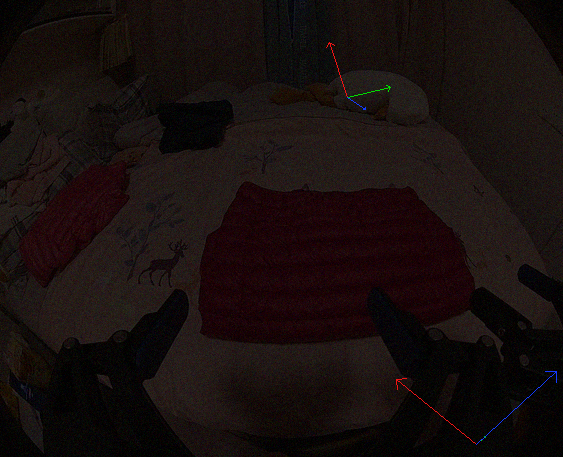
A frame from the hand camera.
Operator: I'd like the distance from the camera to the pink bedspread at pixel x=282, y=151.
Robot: About 0.67 metres
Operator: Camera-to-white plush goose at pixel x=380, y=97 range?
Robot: About 0.72 metres
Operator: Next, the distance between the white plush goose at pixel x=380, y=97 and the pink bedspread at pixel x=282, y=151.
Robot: About 0.52 metres
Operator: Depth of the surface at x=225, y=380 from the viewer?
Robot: About 0.23 metres
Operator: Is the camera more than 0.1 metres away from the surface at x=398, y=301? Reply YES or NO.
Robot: YES
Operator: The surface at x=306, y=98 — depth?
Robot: About 0.96 metres
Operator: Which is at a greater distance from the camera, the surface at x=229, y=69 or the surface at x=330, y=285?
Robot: The surface at x=229, y=69
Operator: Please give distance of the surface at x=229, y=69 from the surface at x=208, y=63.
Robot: About 0.16 metres
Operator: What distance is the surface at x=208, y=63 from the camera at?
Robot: About 1.09 metres
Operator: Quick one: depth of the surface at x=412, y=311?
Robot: About 0.23 metres
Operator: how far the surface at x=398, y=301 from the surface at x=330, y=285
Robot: About 0.09 metres
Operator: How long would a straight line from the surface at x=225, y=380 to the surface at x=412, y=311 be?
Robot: About 0.26 metres
